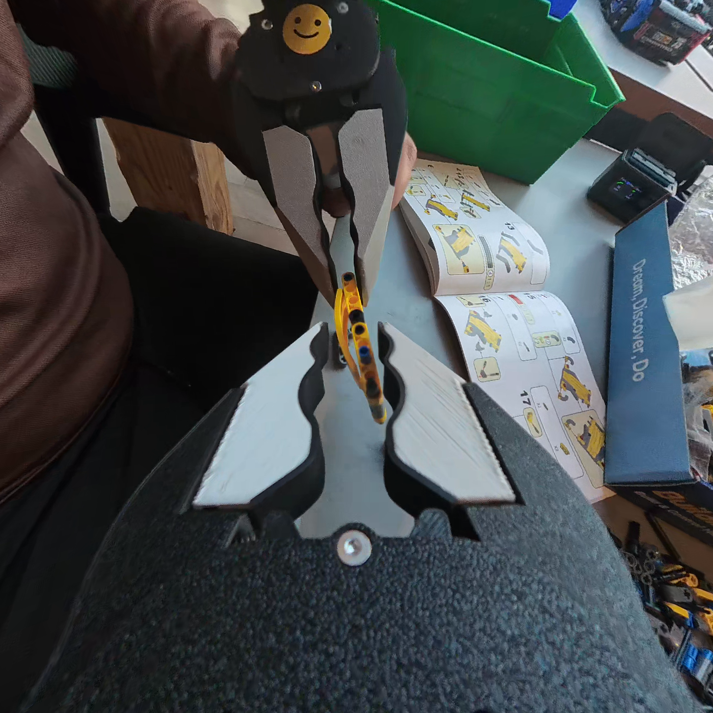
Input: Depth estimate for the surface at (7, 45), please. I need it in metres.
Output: 0.162 m
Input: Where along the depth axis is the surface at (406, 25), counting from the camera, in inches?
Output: 10.0 in
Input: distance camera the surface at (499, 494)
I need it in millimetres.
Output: 65 mm
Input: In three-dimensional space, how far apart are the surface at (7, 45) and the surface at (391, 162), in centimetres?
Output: 21.8 cm
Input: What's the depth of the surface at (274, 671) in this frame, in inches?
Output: 1.5 in
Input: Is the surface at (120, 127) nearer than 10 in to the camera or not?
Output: no
